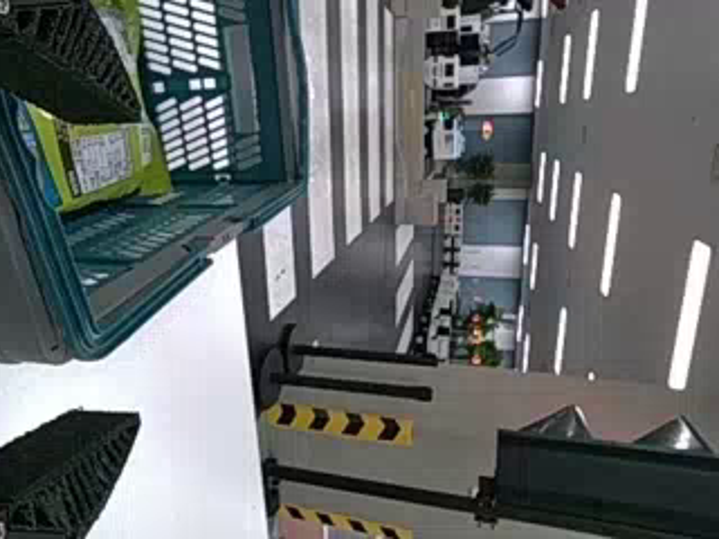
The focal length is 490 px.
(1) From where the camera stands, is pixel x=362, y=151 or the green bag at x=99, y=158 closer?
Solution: The green bag at x=99, y=158
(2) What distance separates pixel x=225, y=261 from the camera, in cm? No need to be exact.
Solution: 62cm
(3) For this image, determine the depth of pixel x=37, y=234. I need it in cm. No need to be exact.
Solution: 16cm
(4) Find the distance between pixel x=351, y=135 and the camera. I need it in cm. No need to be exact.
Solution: 418cm
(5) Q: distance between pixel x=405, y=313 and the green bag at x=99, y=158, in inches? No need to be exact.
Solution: 315in
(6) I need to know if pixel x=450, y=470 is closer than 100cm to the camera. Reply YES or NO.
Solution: NO
